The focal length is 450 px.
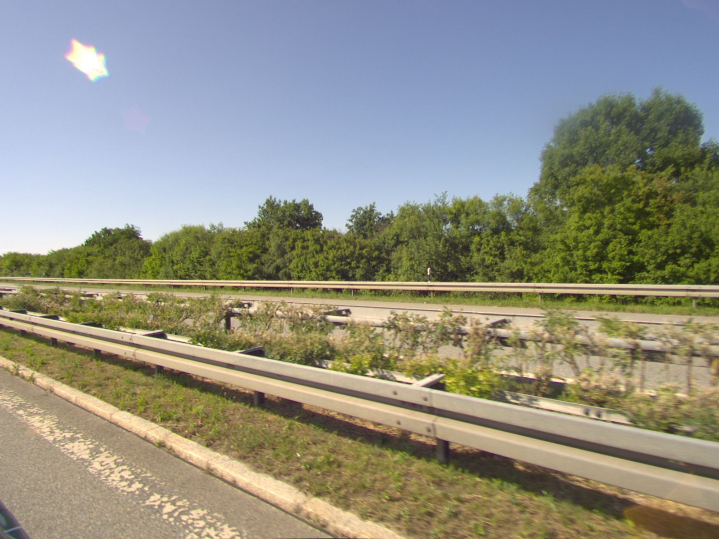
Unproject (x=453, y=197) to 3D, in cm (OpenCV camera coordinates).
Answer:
(413, -310, 2024)

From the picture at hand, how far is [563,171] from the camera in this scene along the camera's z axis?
2721 centimetres

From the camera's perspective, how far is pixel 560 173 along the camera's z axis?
2729 cm

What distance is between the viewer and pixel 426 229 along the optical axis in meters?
21.4

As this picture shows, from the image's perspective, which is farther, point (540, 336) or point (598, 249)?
point (598, 249)

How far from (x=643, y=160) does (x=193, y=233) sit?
3009cm

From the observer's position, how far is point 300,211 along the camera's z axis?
46.5 m

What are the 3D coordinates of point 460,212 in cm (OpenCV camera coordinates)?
(447, -248, 2033)

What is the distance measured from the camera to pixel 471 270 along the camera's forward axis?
20114mm

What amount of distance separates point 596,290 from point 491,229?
5579 millimetres

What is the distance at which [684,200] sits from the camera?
53.5ft

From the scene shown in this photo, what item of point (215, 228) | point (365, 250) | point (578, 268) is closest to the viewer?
point (578, 268)

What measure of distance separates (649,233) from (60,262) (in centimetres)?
6127

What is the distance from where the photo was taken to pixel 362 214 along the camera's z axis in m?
44.6

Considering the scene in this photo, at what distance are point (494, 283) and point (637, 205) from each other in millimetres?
5548

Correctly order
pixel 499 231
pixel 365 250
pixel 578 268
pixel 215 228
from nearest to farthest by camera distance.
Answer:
1. pixel 578 268
2. pixel 499 231
3. pixel 365 250
4. pixel 215 228

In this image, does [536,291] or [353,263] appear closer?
[536,291]

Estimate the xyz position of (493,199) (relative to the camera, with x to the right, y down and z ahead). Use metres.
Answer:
(5.59, -2.88, 19.23)

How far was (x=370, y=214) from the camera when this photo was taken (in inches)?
1731

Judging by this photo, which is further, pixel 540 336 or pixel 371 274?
pixel 371 274

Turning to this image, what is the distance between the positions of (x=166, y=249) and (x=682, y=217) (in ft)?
107

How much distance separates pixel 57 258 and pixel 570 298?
59.7 meters

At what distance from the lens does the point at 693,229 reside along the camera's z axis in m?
14.3
